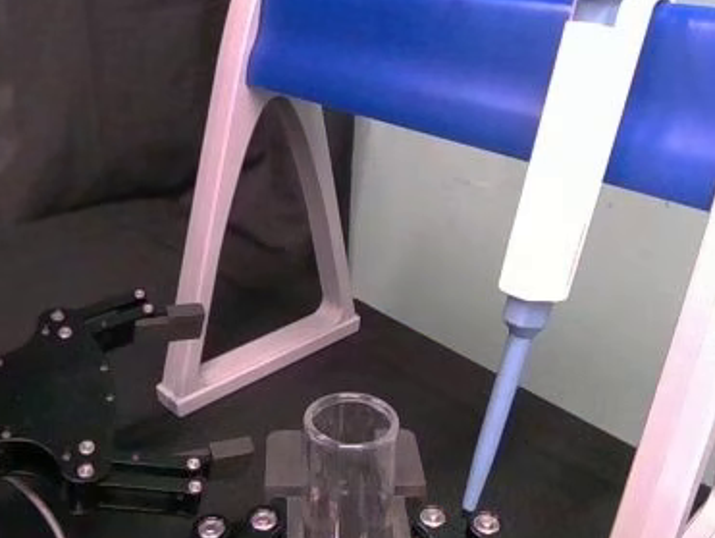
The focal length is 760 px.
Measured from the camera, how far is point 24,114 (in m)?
0.695

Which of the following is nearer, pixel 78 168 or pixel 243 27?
pixel 243 27

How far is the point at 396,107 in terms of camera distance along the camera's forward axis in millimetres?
373

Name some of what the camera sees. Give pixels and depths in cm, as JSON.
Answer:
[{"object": "test tube", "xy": [349, 488], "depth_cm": 14.5}]

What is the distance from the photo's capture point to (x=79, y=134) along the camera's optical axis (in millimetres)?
742

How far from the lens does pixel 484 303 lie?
970 millimetres

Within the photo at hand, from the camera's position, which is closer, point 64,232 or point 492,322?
point 64,232

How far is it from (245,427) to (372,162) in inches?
23.19

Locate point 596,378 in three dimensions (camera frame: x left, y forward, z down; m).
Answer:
(-0.266, 0.891, 0.121)

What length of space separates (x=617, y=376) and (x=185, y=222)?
0.499 metres

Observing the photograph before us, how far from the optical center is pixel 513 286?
0.979 feet

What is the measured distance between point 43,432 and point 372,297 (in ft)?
2.727

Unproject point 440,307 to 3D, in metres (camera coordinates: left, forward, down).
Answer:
(-0.107, 1.027, 0.049)

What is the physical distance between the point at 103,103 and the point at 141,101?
43 millimetres

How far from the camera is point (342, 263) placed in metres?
0.575

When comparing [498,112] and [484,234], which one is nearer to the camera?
[498,112]

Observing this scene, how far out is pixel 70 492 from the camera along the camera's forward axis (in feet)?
0.969

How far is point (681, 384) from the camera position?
28.4cm
